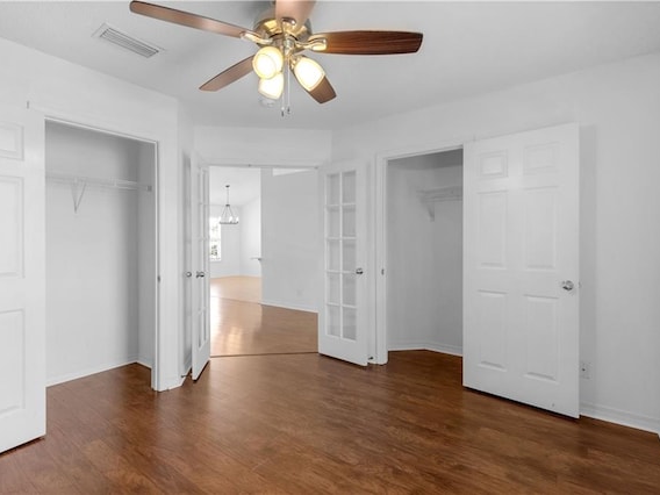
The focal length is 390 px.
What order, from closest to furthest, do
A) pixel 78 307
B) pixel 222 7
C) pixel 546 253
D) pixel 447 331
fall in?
pixel 222 7 → pixel 546 253 → pixel 78 307 → pixel 447 331

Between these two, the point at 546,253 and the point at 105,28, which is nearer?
the point at 105,28

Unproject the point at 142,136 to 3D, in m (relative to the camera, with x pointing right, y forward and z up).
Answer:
(-1.50, 3.06, 0.88)

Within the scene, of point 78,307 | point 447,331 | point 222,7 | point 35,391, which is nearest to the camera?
point 222,7

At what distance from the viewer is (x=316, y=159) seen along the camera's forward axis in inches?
171

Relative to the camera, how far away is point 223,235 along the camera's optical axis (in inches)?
498

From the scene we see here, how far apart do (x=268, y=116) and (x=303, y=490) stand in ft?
10.4

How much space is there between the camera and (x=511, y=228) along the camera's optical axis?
123 inches

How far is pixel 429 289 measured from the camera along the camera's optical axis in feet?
15.3

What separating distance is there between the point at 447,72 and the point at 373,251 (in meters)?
1.79

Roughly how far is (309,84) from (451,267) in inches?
124

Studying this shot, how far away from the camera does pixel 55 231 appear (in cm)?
333

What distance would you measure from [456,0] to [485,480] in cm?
247

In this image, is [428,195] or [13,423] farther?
[428,195]

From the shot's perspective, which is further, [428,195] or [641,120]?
[428,195]

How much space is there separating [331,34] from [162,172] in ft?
6.75

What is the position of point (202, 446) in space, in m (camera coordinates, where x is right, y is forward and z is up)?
(-0.77, 2.34, -1.20)

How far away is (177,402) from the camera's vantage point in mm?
2968

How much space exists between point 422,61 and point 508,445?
254cm

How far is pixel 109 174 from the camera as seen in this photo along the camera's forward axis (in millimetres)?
3675

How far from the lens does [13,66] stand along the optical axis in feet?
7.69

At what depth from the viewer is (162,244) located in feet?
10.6

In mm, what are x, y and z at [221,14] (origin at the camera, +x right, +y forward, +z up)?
(-579, 2061, 1238)
